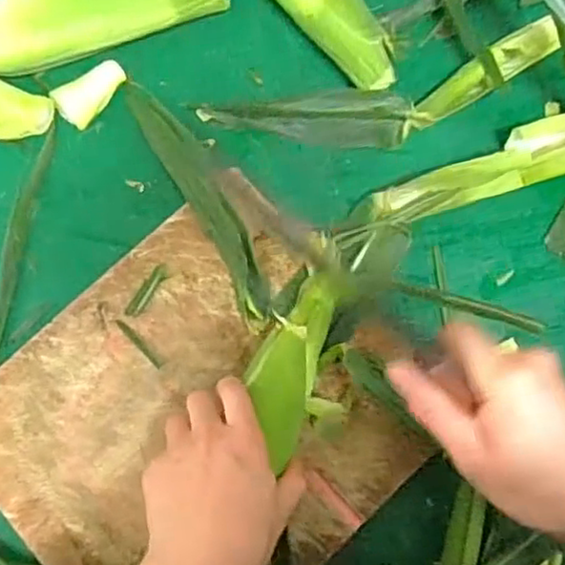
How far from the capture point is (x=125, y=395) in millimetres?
483

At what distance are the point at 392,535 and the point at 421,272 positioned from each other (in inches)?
7.69

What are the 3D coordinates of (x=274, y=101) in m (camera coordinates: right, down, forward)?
(-0.007, -0.144, 0.528)

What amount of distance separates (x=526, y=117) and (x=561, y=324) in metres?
0.169

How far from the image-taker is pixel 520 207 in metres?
0.534

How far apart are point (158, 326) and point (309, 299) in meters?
0.115

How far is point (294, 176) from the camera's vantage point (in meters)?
0.539

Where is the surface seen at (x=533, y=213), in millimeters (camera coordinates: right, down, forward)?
(196, -54, 535)

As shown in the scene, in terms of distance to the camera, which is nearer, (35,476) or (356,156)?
(35,476)

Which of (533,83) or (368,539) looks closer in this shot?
(368,539)

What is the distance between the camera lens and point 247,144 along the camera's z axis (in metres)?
0.538

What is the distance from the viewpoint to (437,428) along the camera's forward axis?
346 mm

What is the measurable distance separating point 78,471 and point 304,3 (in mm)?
392

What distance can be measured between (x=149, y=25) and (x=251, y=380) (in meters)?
0.298

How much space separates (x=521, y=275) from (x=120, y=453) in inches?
13.05

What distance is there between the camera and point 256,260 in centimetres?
50.1

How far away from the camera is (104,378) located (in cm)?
48.2

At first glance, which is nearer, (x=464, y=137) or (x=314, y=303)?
(x=314, y=303)

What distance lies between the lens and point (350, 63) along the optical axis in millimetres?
523

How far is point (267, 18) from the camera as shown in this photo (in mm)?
555

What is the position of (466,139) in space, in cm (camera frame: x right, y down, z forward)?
(15.0, -11.7, 55.6)
